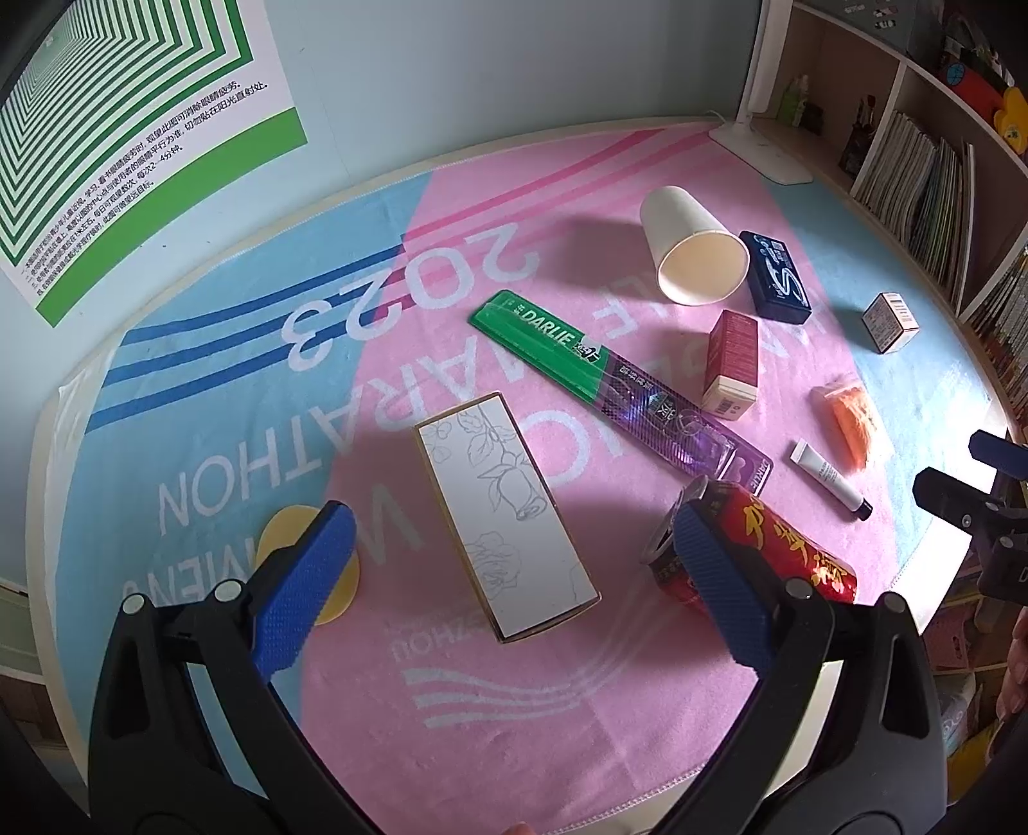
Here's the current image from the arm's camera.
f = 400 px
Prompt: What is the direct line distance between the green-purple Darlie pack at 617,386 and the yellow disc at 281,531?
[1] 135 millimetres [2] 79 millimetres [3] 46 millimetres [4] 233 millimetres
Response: [4] 233 millimetres

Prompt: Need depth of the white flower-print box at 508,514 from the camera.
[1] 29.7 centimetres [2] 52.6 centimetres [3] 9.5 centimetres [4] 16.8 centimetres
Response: [4] 16.8 centimetres

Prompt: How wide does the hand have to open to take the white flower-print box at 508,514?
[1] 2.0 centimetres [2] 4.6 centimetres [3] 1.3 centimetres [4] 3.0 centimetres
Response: [2] 4.6 centimetres

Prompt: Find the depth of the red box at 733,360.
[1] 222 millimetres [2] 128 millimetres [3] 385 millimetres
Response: [1] 222 millimetres

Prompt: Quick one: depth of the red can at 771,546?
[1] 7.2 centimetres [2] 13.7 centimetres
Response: [2] 13.7 centimetres

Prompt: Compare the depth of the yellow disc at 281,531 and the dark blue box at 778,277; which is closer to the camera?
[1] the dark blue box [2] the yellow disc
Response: [2] the yellow disc

